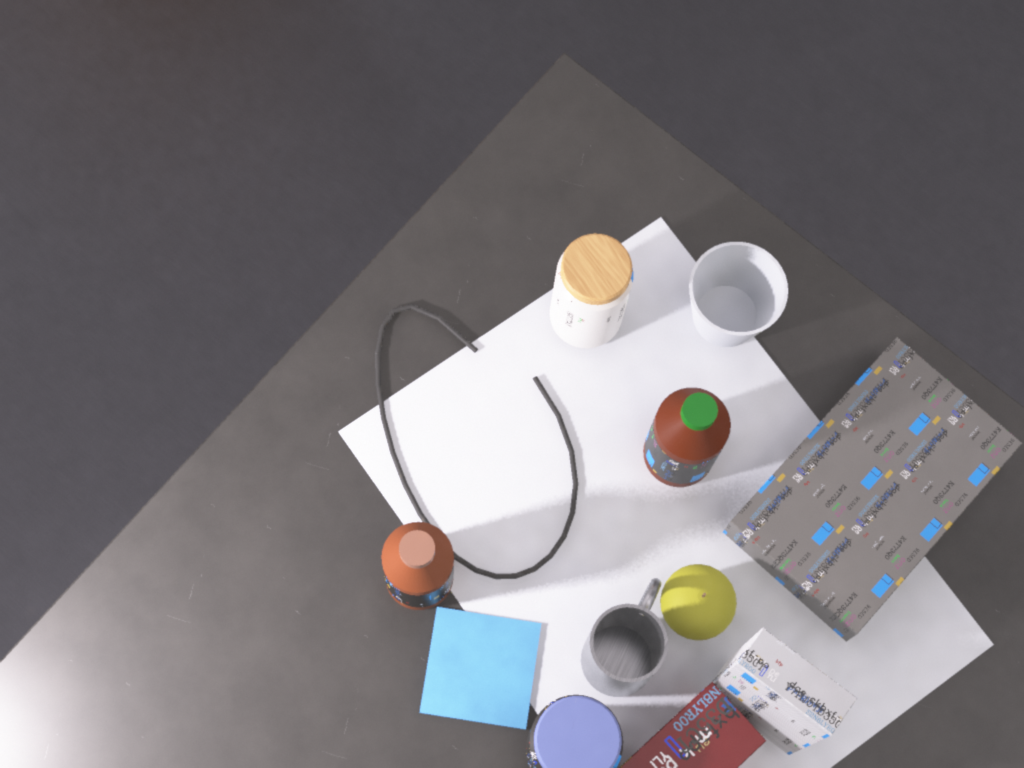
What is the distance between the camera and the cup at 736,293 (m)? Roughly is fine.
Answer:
1.7m
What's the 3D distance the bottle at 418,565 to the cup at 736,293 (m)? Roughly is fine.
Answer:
0.4m
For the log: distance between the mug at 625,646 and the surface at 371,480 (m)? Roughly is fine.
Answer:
0.3m
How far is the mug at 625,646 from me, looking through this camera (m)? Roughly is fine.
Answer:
1.6m
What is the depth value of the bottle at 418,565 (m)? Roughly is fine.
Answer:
1.5m
